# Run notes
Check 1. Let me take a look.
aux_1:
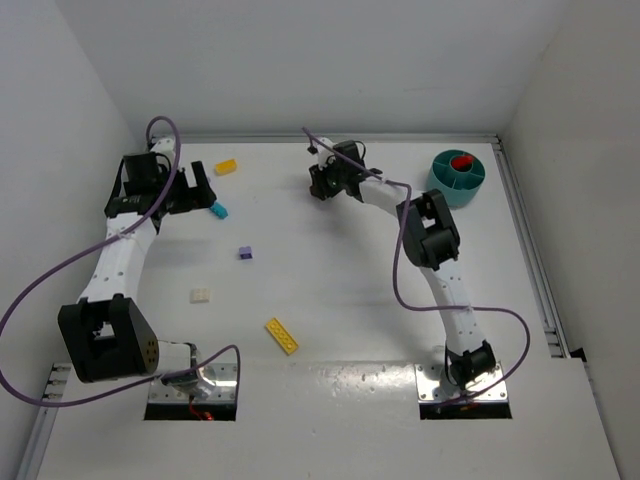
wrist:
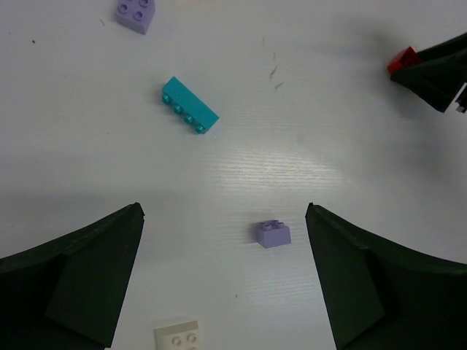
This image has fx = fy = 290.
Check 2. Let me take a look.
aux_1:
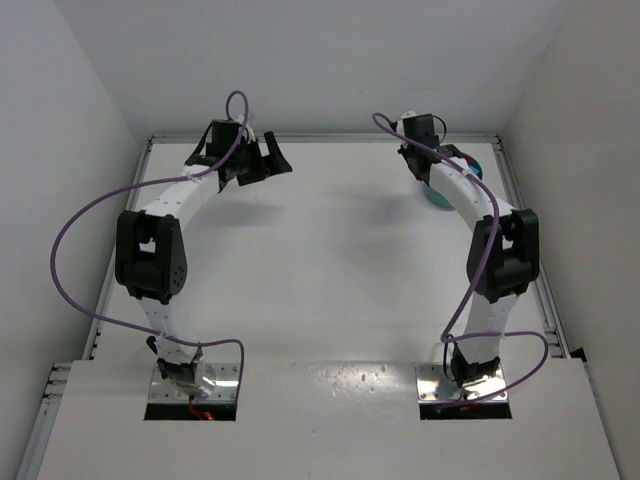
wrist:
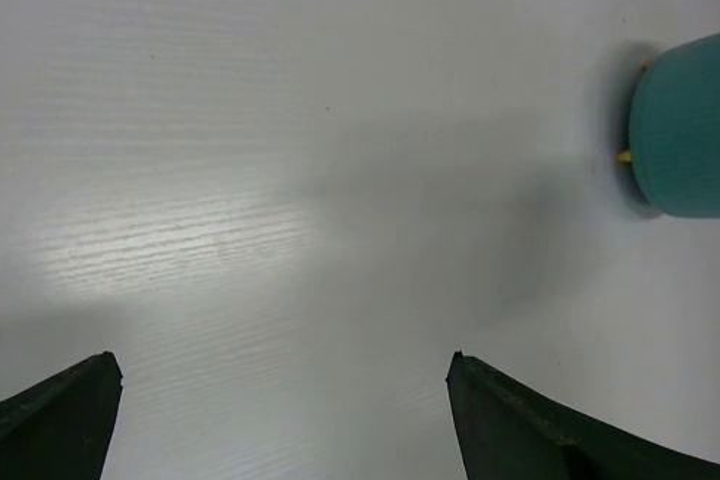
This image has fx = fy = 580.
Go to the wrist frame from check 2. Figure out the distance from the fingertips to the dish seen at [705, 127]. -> about 425mm
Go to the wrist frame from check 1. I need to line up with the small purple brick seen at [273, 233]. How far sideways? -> 50mm to the right
